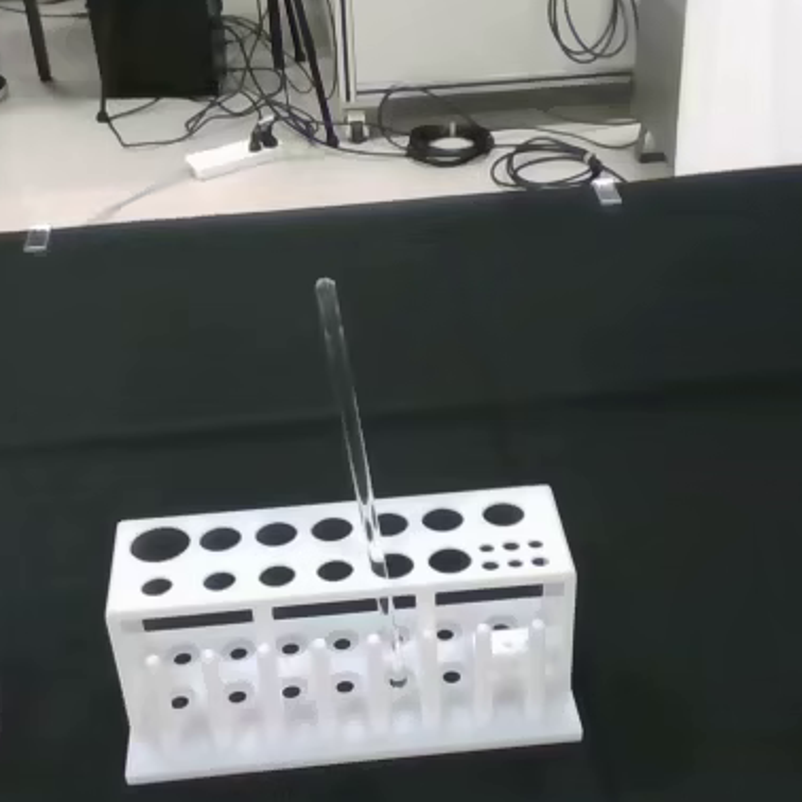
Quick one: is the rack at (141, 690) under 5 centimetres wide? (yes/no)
No.
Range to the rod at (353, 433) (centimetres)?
58.6 centimetres.
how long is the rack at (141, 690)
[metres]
0.227 metres.
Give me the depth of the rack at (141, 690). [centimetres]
64.4 centimetres.
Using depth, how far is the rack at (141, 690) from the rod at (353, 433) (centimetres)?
17.5 centimetres.
